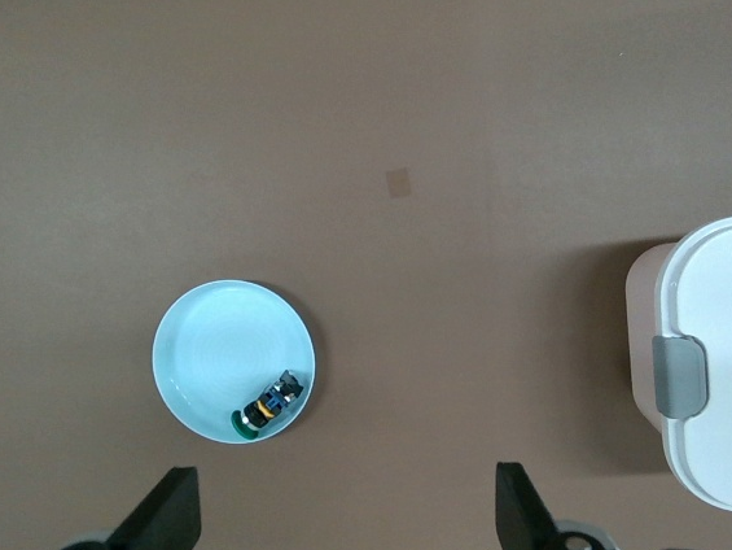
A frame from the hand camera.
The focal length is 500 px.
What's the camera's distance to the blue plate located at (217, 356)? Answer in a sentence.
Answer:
In camera coordinates, the blue plate located at (217, 356) has a depth of 57.8 cm.
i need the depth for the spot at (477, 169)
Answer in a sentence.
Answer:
From the lens, the spot at (477, 169) is about 53.4 cm away.
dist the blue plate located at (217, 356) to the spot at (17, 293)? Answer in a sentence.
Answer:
The distance of the blue plate located at (217, 356) from the spot at (17, 293) is about 25.3 cm.
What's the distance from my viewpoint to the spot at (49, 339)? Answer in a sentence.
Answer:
The distance between the lens and the spot at (49, 339) is 60.1 cm.
